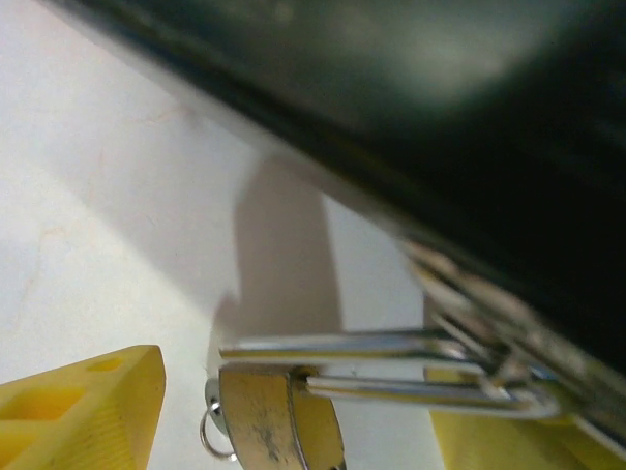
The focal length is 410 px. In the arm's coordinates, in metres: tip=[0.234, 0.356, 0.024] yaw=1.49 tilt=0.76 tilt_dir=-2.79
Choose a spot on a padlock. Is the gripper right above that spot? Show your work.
Padlock: pixel (275, 421)
Going straight down, the gripper lands at: (298, 367)
Error right in the picture: about -0.002 m
Error up in the picture: about -0.011 m
Picture right, in the arm's axes = (cos(yaw), sin(yaw)) = (cos(1.49), sin(1.49)) = (0.081, 0.997)
Picture up, in the arm's axes = (-sin(yaw), cos(yaw)) = (-0.997, 0.081)
Move = error right * picture right + error up * picture up = -0.002 * (0.081, 0.997) + (-0.011) * (-0.997, 0.081) = (0.011, -0.003) m
New position = tip + move = (0.234, 0.356) + (0.011, -0.003) = (0.245, 0.353) m
Length of the move = sqrt(0.011^2 + (-0.003)^2) = 0.011 m
Lined up (within 0.02 m)? 0.011 < 0.02, so yes
